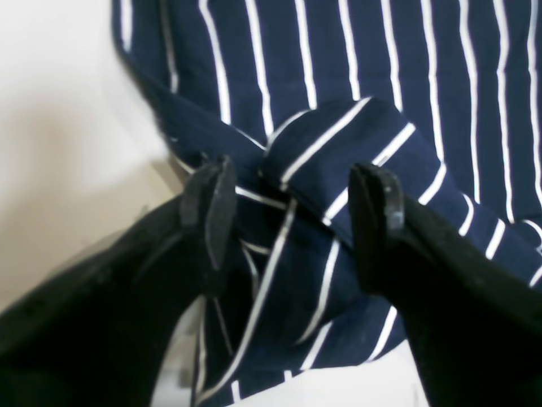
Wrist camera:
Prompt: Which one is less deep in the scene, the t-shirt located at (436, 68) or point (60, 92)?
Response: point (60, 92)

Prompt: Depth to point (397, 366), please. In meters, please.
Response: roughly 0.197m

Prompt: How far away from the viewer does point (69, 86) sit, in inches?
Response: roughly 6.5in

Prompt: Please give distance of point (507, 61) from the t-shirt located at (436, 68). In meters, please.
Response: roughly 0.062m

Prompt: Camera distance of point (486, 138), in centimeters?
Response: roughly 21.0cm

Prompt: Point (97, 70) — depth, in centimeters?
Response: roughly 16.6cm

